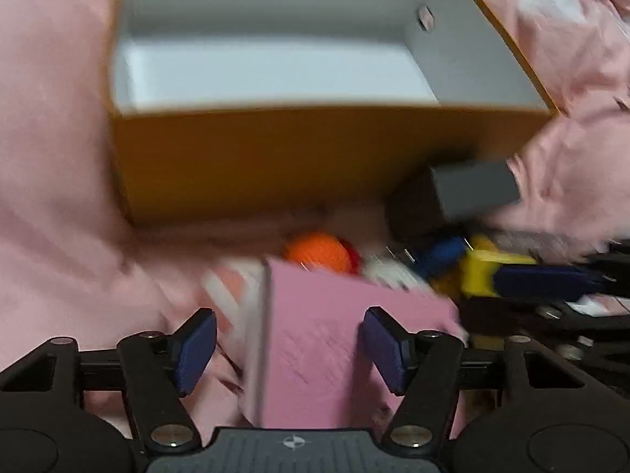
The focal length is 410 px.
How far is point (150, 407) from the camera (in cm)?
6.7
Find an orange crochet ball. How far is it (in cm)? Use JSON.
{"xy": [319, 248], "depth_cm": 24.8}
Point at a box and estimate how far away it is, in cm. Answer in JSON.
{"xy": [283, 66], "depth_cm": 34.9}
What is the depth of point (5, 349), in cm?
10.0
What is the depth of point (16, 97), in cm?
15.8
